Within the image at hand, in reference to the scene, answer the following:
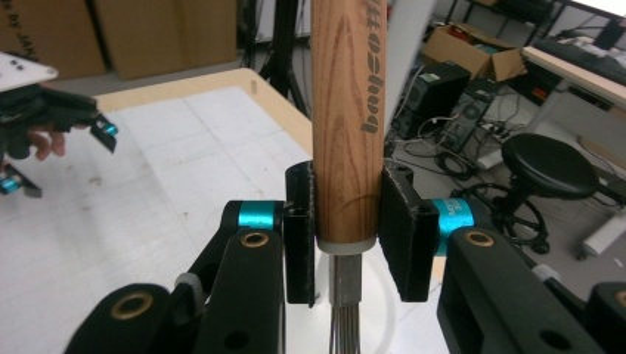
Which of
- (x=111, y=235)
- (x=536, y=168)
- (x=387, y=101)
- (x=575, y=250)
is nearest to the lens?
(x=387, y=101)

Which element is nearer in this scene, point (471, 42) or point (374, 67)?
point (374, 67)

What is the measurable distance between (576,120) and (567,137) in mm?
213

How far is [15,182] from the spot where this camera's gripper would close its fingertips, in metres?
0.38

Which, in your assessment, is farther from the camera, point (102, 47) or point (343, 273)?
point (102, 47)

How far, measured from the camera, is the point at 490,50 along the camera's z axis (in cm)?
233.0

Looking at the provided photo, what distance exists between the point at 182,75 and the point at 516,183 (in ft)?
6.04

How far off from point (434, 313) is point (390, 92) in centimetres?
34.6

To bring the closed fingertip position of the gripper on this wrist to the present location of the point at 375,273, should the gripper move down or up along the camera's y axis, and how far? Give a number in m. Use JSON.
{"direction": "down", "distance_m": 0.126}

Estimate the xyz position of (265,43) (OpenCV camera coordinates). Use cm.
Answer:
(-33.1, -92.7, 222.8)

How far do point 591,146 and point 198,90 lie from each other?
2545 mm

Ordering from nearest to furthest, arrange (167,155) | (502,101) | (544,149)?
(167,155)
(544,149)
(502,101)

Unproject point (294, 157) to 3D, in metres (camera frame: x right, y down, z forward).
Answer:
(-0.034, -0.036, 0.602)

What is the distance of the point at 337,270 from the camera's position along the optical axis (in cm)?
10.2

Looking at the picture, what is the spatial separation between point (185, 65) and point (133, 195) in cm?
173.8

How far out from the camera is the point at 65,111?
386 mm

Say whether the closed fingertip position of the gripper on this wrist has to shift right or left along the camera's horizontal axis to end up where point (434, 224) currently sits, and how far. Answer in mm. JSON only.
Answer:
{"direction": "right", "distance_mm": 19}

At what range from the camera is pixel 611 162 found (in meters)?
2.06

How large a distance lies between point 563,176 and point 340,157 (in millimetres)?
1257

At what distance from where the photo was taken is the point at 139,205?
0.47 metres

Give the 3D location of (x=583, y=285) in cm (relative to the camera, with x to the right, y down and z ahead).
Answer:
(111.8, 44.9, 131.2)

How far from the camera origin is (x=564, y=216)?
1595 millimetres

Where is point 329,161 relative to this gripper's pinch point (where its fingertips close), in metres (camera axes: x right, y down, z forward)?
(-0.004, -0.011, -0.017)

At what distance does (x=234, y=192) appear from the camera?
0.52 meters

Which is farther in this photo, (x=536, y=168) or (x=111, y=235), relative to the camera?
(x=536, y=168)

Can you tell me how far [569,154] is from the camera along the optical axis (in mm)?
1151

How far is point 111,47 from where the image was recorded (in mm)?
1650
